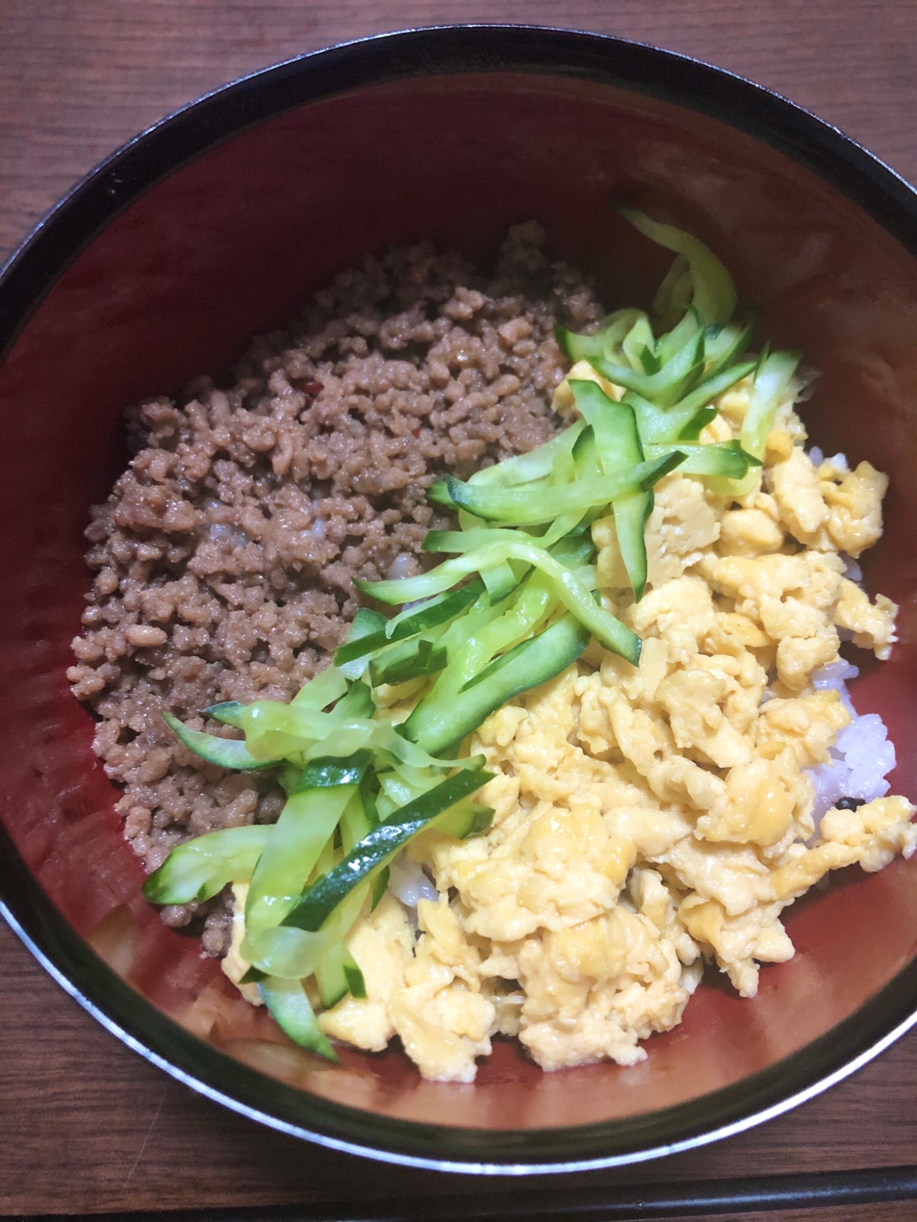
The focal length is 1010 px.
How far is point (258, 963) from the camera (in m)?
0.136
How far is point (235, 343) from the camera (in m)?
0.166
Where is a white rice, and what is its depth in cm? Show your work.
Location: (851, 749)
Opposite edges: (847, 662), (853, 797)
Size in the image = sqrt((853 - 847)^2 + (797 - 662)^2) = 135 px
Actual size: about 2.1 cm
Distance from the camera = focal length * actual size / size in the image = 1010 * 2.1 / 135 = 15.7 cm
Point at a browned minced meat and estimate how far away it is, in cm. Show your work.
Location: (297, 511)
Opposite edges: (106, 770), (532, 222)
Size in the image = sqrt((532 - 106)^2 + (770 - 222)^2) = 694 px
Actual size: about 10.9 cm
Distance from the camera = focal length * actual size / size in the image = 1010 * 10.9 / 694 = 15.9 cm
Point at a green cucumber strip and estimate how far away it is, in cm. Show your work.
Location: (559, 583)
Opposite edges: (375, 592), (637, 636)
Size in the image = sqrt((637 - 375)^2 + (636 - 592)^2) = 266 px
Actual size: about 3.9 cm
Distance from the camera = focal length * actual size / size in the image = 1010 * 3.9 / 266 = 14.8 cm
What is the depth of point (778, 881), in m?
0.149
